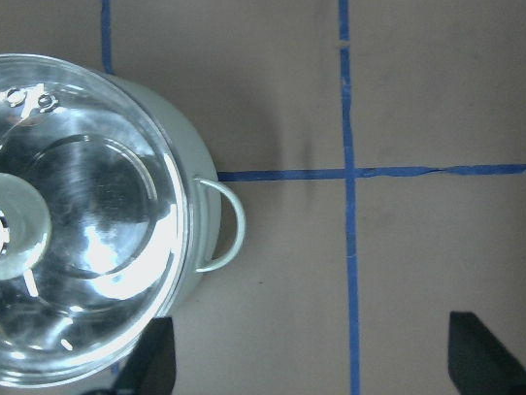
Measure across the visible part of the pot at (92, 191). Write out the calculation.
True size ≈ 21.8 cm
Edge pixels: (103, 75), (103, 367)
Apparent size = 367 − 75 = 292 px
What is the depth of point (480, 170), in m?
0.45
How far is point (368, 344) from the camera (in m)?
0.46
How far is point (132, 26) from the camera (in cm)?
46.0
